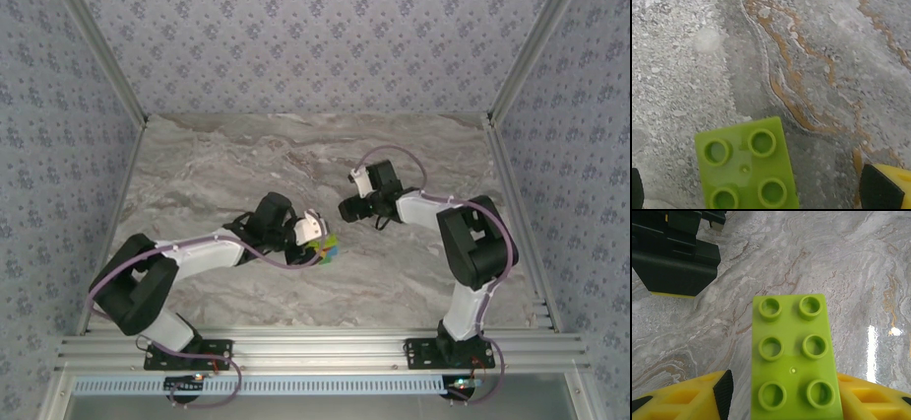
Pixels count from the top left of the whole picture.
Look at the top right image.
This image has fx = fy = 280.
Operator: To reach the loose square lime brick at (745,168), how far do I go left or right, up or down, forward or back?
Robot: left: 0.1cm, then up: 0.2cm, then forward: 0.3cm
